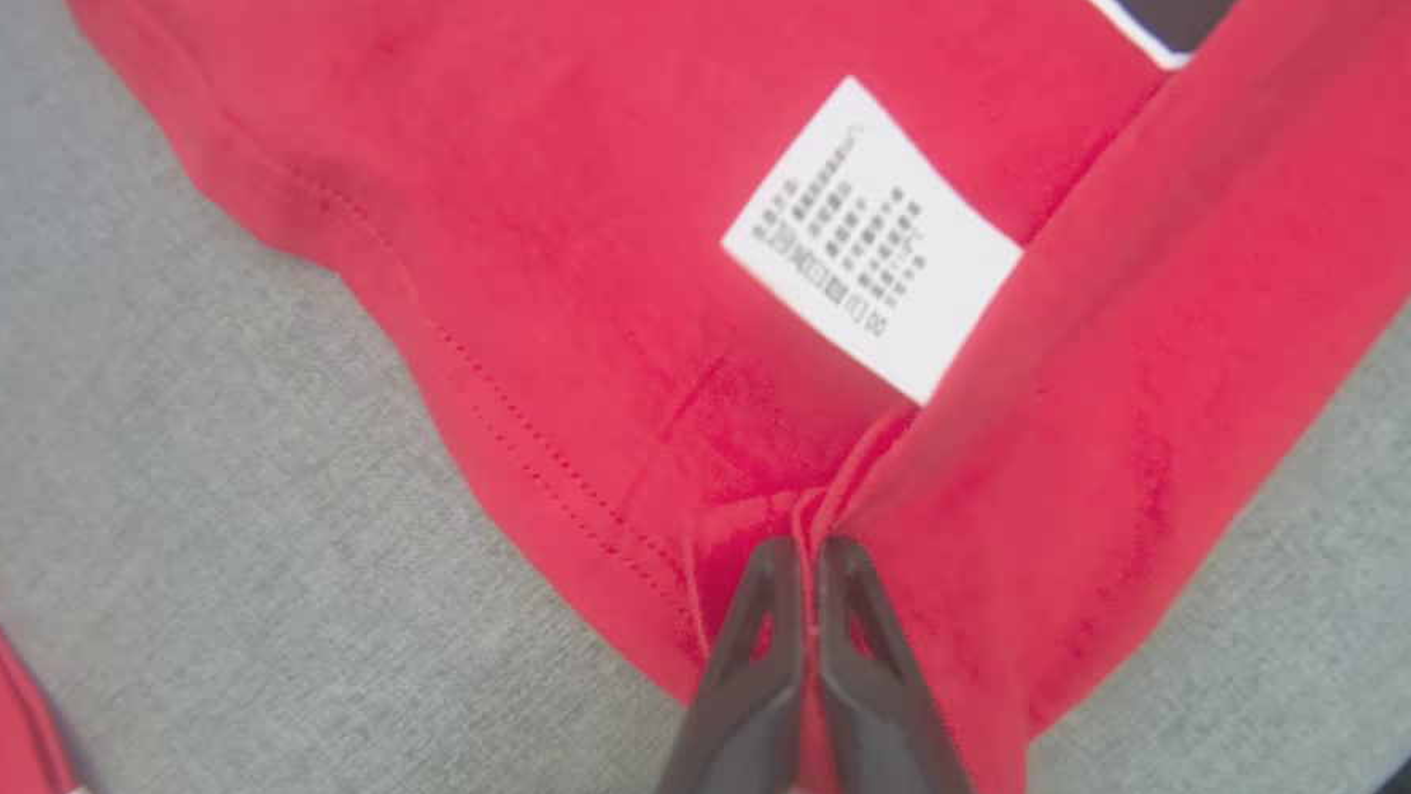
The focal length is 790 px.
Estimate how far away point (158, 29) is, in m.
0.142
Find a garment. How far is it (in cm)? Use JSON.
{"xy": [482, 93], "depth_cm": 14.0}
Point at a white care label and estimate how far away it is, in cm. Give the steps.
Position in the image: (858, 236)
Endpoints: (778, 159), (977, 318)
Apparent size = sqrt((977 - 778)**2 + (318 - 159)**2) = 255 px
Physical size ~ 4.4 cm
Distance = focal length * physical size / apparent size = 790 * 4.4 / 255 = 13.6 cm
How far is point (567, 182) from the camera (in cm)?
14.0
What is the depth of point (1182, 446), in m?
0.131
